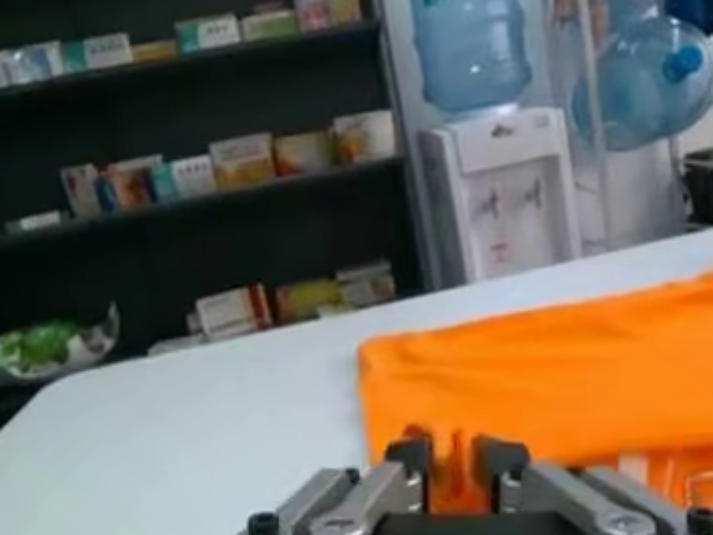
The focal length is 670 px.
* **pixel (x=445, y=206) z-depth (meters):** 1.59
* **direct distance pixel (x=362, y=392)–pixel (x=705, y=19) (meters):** 1.52
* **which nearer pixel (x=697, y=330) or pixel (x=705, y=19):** pixel (x=697, y=330)
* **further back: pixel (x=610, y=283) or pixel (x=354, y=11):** pixel (x=354, y=11)
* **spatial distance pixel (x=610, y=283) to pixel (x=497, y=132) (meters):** 1.02
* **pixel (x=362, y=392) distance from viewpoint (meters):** 0.42
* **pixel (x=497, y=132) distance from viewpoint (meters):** 1.48
